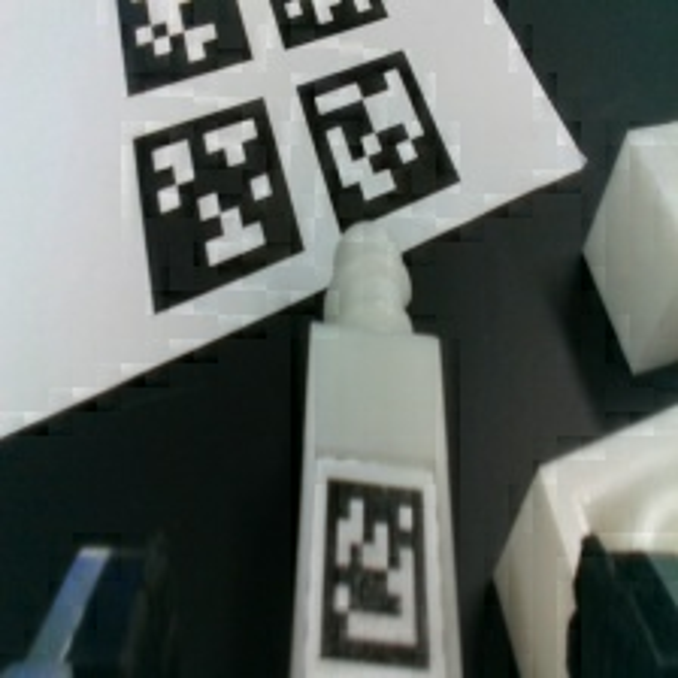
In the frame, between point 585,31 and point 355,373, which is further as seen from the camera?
point 585,31

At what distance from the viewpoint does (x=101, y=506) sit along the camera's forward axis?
0.121m

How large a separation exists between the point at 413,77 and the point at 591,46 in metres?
0.084

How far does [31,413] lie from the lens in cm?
12.9

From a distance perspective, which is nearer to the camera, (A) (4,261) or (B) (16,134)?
(A) (4,261)

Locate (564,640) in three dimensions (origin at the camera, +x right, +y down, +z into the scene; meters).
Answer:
(0.044, 0.035, 0.097)

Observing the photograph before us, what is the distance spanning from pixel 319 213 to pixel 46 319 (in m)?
0.084

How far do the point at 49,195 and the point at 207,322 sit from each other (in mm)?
62

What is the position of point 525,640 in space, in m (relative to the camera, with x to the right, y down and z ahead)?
(0.042, 0.040, 0.110)

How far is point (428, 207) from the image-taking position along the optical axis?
0.168 m

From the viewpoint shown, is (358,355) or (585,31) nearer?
(358,355)

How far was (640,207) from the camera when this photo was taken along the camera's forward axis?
5.52 inches

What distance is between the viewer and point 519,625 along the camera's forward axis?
4.41 inches

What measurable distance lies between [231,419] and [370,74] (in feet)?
0.339

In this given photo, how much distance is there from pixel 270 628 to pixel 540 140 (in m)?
0.143

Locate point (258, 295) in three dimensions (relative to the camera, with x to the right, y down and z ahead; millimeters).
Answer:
(-27, -7, 149)

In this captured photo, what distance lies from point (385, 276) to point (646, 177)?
7.9 cm

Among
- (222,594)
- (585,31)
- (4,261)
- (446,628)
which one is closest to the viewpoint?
(446,628)

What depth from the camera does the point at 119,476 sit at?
0.124 meters

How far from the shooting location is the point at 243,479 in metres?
0.126

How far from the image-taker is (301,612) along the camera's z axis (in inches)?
3.37

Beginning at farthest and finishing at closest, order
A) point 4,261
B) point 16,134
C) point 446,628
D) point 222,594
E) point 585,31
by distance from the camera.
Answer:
1. point 585,31
2. point 16,134
3. point 4,261
4. point 222,594
5. point 446,628

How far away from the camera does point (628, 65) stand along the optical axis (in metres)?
0.208
